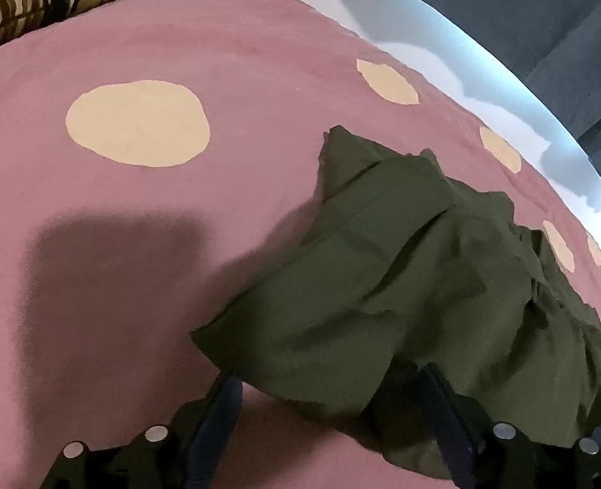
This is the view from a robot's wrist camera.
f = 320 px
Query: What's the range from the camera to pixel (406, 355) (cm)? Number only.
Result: 12
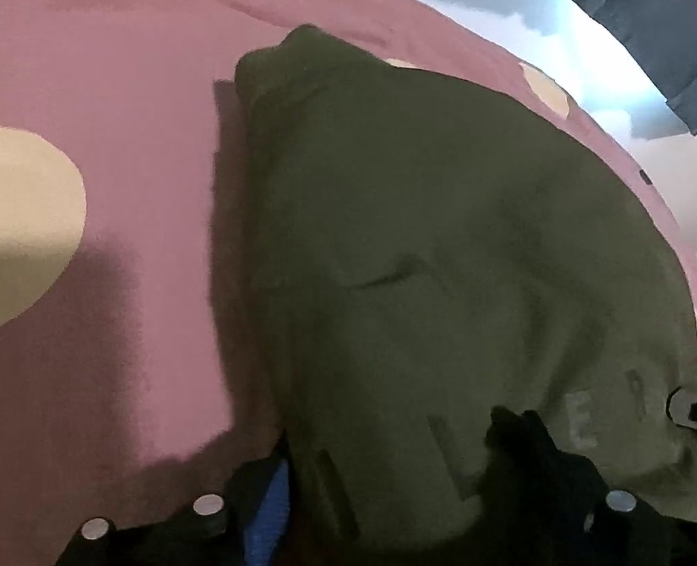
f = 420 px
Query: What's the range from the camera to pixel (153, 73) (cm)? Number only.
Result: 15
